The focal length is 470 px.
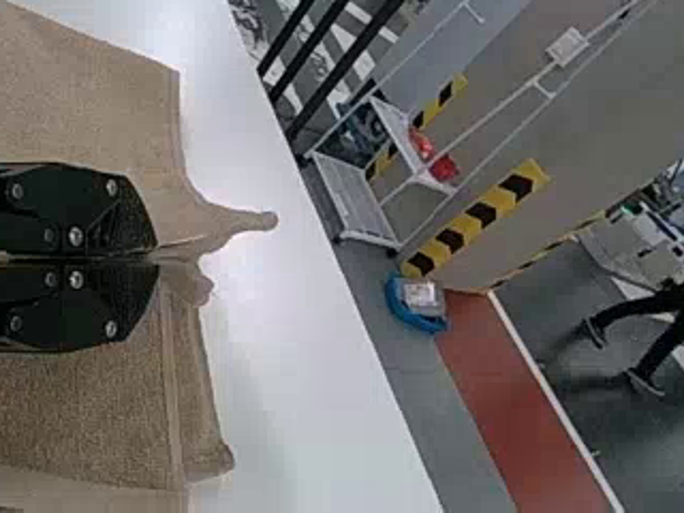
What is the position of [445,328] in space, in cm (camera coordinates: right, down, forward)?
(47.0, 32.8, 216.0)

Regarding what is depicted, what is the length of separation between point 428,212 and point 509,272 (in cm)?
74.3

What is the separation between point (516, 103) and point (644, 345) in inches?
158.70

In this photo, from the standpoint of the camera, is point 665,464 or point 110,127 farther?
point 665,464

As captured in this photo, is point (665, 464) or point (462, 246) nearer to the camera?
point (462, 246)

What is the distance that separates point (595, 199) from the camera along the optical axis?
2.368 m

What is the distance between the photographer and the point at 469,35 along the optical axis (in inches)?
91.19

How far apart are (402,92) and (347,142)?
1.537 ft

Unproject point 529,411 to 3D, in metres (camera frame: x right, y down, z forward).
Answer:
(0.929, 0.774, 2.373)

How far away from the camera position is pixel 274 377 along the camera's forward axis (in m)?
0.355

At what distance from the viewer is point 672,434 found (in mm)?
3693

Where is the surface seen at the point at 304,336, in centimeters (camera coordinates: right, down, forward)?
(-3.3, 7.0, 40.5)

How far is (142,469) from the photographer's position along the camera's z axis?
24.2cm

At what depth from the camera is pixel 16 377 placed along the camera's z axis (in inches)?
8.83

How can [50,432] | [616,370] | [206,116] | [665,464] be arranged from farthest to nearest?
[616,370] > [665,464] > [206,116] > [50,432]

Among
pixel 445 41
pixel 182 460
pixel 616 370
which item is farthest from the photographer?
pixel 616 370

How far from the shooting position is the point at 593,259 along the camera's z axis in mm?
5997

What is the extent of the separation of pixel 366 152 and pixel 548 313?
193.4 cm

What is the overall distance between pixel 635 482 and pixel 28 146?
331.5 cm

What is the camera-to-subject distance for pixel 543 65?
2.043m

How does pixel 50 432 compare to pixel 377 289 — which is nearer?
pixel 50 432

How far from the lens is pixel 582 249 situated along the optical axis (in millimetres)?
5975

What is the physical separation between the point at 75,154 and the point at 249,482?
270mm
